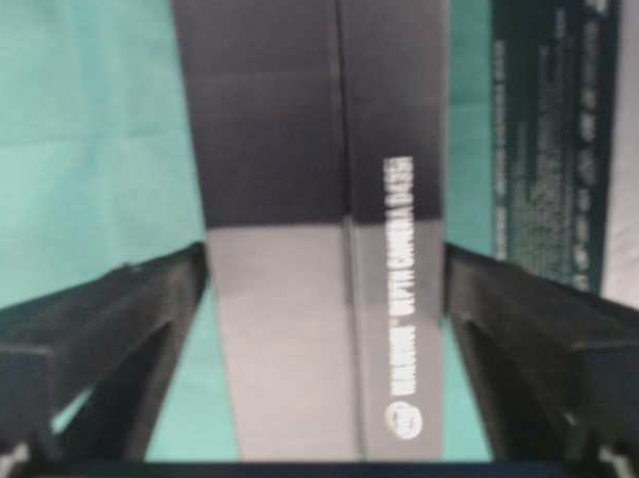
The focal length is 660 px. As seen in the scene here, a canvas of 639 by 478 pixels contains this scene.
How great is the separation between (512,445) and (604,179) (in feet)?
0.202

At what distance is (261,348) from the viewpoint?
14.9cm

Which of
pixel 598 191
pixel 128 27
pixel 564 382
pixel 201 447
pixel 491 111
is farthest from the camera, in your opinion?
pixel 201 447

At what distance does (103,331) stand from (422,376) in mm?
75

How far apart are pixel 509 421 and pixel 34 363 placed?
0.085m

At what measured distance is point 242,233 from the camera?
0.138 meters

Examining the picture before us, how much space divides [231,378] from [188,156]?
8.7cm

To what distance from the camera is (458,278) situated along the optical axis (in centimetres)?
14.6

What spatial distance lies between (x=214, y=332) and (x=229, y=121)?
13.0 cm

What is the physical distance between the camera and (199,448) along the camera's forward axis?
26.6cm

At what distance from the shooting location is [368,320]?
0.146 m

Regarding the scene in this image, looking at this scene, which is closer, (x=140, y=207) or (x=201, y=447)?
(x=140, y=207)

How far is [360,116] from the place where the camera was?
5.01 inches

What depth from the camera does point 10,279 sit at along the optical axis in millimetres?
229

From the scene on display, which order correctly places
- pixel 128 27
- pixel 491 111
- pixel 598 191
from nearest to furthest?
1. pixel 598 191
2. pixel 128 27
3. pixel 491 111

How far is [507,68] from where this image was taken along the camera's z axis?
196 mm

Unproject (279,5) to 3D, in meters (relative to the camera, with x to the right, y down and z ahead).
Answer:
(-0.007, -0.042, 0.118)

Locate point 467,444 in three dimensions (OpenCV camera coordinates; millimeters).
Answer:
(62, 86, 279)

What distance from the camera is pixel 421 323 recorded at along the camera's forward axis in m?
0.147

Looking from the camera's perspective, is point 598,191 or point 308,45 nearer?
point 308,45

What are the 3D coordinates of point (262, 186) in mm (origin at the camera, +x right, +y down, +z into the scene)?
(-12, -10, 133)

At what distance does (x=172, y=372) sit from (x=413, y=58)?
84 millimetres
